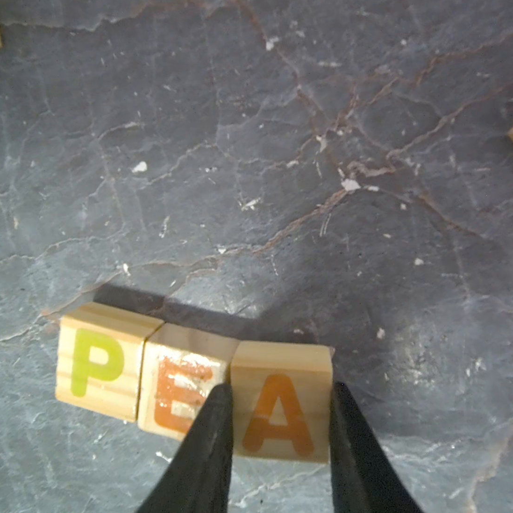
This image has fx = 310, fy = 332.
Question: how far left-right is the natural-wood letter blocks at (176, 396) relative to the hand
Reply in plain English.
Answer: Compared with the fingertips, the natural-wood letter blocks at (176, 396) sits off to the side by 3.5 centimeters to the left.

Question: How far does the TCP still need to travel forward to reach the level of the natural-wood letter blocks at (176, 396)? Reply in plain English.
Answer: The along-axis distance from the fingertips to the natural-wood letter blocks at (176, 396) works out to 0.6 centimeters.

